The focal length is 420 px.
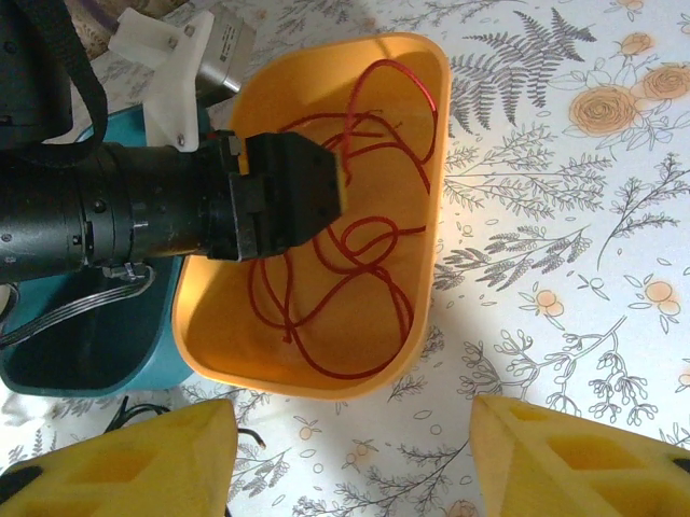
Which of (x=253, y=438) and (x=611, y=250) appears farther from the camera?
(x=253, y=438)

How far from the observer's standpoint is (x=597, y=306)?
241 mm

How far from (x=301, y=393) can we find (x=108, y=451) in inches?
6.04

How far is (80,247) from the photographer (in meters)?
0.170

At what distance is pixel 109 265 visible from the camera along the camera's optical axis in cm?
18.9

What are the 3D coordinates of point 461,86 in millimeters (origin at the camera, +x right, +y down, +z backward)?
(90, -135, -330)

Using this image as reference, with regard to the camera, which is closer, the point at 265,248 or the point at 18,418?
the point at 265,248

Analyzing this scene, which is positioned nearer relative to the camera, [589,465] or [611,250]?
[589,465]

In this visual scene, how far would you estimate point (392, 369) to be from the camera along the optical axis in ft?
0.679

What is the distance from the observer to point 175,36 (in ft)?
0.717

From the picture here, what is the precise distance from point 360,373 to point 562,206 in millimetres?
169

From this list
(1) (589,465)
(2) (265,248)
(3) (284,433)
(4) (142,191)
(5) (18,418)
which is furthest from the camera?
(5) (18,418)

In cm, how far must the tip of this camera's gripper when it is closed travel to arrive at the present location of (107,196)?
14.4

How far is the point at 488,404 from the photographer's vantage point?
0.083 m

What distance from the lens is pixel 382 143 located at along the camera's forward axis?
0.331 meters

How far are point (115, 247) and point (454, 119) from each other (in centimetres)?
25.2

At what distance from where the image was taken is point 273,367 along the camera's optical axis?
0.950ft

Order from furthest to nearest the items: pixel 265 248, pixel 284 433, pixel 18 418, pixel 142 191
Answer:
pixel 18 418, pixel 284 433, pixel 265 248, pixel 142 191

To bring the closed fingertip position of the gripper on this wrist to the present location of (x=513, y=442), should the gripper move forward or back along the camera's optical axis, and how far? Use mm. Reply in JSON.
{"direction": "back", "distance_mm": 22}

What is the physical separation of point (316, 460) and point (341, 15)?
1.301 feet

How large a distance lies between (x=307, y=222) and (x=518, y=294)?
0.138 metres

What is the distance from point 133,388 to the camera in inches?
10.65

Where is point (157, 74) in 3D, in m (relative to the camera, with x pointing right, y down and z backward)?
(-0.099, -0.096, -0.218)

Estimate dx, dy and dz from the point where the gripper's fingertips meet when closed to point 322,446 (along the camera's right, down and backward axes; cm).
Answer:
(-1.7, 8.5, -17.6)

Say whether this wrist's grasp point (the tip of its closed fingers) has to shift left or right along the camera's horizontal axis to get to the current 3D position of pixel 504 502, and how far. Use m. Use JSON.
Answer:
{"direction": "right", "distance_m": 0.027}

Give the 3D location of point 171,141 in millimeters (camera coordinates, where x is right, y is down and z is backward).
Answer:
(-88, -58, -209)

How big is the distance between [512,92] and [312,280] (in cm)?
20.5
